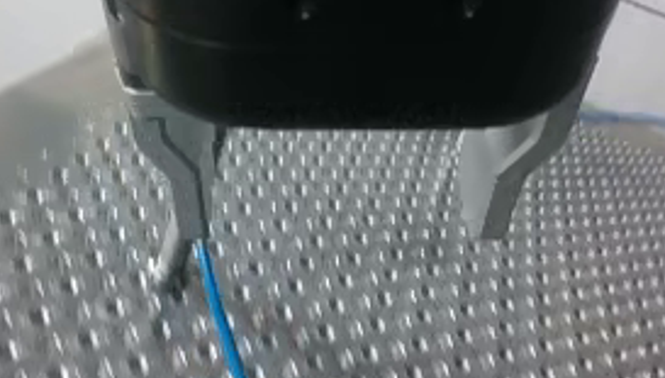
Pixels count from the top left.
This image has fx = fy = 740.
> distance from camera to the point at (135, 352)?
Somewhere near 27.0 cm.
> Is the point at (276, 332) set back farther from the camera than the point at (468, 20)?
yes
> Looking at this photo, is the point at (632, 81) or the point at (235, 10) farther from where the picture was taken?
It's the point at (632, 81).
